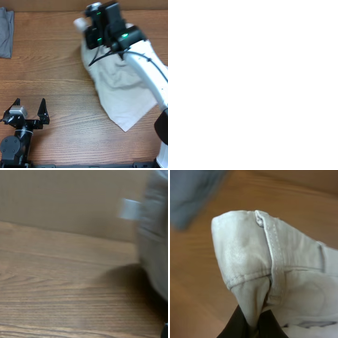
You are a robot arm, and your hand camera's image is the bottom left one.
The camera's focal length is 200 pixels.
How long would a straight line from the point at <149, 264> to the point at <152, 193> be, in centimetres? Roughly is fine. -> 13 centimetres
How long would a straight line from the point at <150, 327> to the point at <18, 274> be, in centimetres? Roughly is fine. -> 26 centimetres
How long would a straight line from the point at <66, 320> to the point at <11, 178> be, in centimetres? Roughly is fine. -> 41 centimetres
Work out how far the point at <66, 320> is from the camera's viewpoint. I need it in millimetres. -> 318 millimetres
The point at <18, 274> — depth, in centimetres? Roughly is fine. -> 39 centimetres
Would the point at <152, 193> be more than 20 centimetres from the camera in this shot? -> Yes
